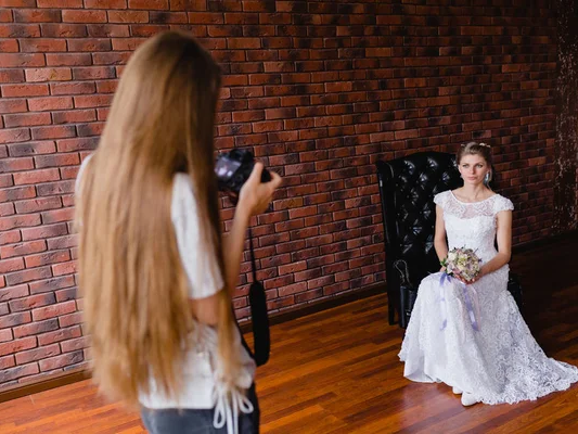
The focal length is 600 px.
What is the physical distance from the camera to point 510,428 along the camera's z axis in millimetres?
2733

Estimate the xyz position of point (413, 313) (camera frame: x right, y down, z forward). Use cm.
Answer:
(70, 54, 336)

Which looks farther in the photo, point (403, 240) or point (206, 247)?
point (403, 240)

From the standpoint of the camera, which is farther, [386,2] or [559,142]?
[559,142]

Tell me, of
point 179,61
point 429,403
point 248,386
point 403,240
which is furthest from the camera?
point 403,240

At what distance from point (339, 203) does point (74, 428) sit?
2368mm

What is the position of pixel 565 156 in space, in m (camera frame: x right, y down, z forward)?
(2.66, -0.58, 5.74)

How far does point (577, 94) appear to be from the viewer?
5711 millimetres

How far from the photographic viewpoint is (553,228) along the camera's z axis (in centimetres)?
580

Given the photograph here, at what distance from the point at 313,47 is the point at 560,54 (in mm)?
2725

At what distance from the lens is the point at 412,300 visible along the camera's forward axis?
354 cm

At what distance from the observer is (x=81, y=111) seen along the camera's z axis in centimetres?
340

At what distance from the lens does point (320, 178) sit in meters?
4.33

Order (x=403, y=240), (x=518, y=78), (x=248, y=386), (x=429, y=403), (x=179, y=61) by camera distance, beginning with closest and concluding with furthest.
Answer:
(x=179, y=61), (x=248, y=386), (x=429, y=403), (x=403, y=240), (x=518, y=78)

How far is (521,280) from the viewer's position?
4849 mm

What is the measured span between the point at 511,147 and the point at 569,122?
85 centimetres

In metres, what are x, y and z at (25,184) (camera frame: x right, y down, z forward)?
(-1.46, -0.18, 3.29)

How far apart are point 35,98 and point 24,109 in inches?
3.3

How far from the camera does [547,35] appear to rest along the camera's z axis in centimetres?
540

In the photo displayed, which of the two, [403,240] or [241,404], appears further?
[403,240]

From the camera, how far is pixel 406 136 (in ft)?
15.3

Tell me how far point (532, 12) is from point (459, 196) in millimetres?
2655

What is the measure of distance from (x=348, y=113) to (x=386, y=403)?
217 cm
